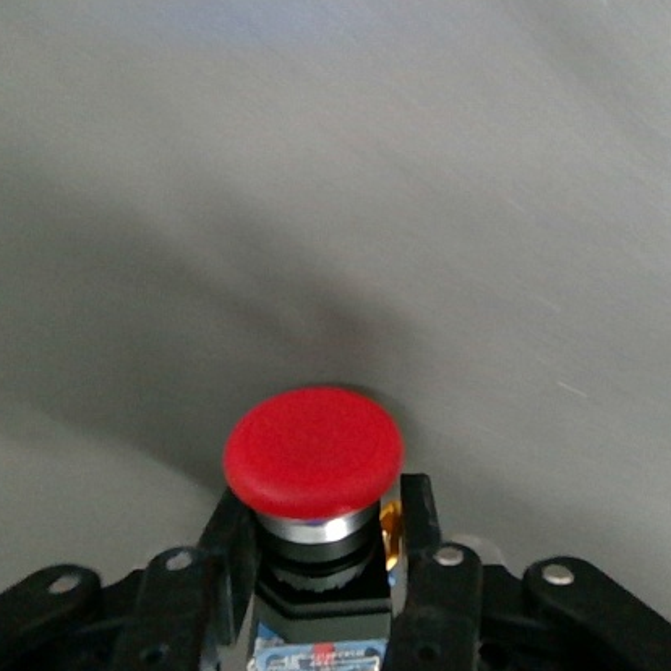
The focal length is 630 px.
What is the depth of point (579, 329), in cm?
15.2
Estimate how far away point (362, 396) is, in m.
0.16
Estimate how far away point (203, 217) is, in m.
0.14
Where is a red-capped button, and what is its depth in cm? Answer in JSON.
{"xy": [313, 454], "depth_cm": 13.6}
